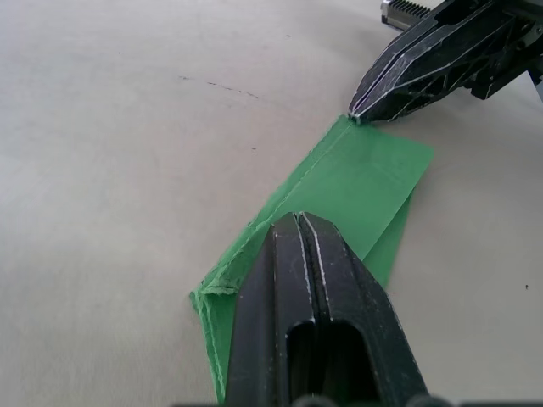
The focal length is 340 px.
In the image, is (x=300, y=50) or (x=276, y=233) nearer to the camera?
(x=276, y=233)

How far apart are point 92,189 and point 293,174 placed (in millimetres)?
66

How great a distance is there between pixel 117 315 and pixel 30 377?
0.068 ft

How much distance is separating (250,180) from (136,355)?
0.06 meters

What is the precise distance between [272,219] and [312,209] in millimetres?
14

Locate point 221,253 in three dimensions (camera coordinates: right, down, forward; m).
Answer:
(-0.015, 0.015, 0.098)

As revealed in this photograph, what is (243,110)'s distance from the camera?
0.443ft

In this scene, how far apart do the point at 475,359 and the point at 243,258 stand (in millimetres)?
76

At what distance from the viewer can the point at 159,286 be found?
3.52 inches

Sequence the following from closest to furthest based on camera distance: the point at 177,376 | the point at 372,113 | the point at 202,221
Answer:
1. the point at 177,376
2. the point at 202,221
3. the point at 372,113

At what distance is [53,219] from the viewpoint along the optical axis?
0.307ft

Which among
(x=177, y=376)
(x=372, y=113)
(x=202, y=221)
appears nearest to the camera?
(x=177, y=376)

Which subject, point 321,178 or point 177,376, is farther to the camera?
point 321,178

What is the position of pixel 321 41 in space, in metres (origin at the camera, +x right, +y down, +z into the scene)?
(0.026, -0.086, 0.177)

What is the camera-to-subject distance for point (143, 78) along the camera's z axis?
13.5 centimetres

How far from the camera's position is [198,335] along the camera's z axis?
84 millimetres

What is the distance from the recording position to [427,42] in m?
0.13

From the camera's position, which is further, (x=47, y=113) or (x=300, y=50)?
(x=300, y=50)

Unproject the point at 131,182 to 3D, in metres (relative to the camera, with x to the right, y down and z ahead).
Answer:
(-0.045, -0.006, 0.106)

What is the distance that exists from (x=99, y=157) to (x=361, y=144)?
0.10 metres

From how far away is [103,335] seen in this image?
8.1cm

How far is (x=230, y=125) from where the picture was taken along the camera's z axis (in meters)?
0.13

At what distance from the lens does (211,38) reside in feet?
0.53
